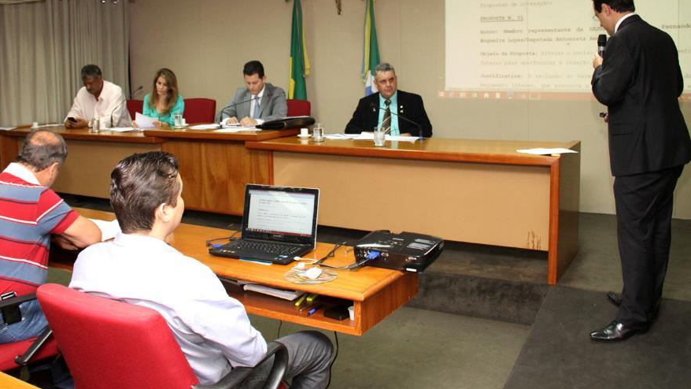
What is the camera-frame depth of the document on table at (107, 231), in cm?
271.9
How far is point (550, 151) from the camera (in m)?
3.66
